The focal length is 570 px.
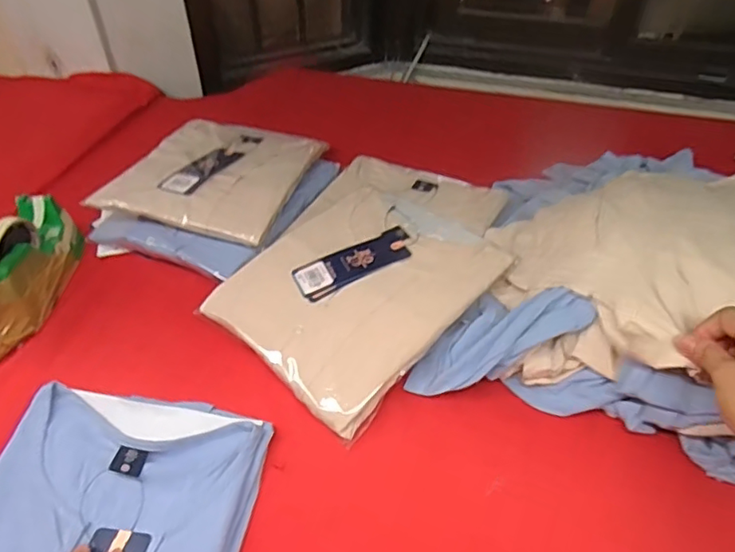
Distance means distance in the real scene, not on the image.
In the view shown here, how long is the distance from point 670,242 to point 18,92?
106.0cm

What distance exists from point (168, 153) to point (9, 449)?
1.321 feet

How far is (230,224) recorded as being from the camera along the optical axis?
25.44 inches

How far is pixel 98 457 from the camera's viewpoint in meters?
0.48

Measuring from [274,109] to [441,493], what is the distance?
74.6 centimetres

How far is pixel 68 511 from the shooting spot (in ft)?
1.49

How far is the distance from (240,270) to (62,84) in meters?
0.66

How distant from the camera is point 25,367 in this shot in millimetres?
579

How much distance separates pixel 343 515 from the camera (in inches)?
18.61

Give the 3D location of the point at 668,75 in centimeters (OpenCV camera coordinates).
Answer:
(60.0, -40.0, 113.3)

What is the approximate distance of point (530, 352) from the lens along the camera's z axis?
0.52 m

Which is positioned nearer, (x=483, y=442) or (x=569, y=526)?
(x=569, y=526)

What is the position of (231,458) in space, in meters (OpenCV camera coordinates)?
(-0.114, 0.153, 0.479)

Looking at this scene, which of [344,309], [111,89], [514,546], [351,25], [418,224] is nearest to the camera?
[514,546]

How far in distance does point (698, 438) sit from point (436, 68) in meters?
0.96

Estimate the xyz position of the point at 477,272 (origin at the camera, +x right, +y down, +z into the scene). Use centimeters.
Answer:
(11.2, -0.4, 58.1)

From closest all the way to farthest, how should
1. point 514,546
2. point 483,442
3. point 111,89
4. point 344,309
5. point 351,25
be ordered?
point 514,546 < point 483,442 < point 344,309 < point 111,89 < point 351,25

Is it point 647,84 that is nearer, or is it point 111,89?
point 111,89

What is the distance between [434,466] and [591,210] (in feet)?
0.99

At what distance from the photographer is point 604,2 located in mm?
1176

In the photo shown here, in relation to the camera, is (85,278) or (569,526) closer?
(569,526)

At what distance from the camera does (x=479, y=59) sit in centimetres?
125.1

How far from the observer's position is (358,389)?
516 mm
